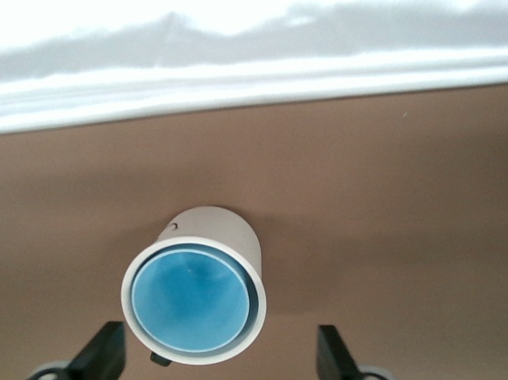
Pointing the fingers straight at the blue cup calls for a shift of 23 mm to the left and 5 mm up.
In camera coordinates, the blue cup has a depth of 219 mm.
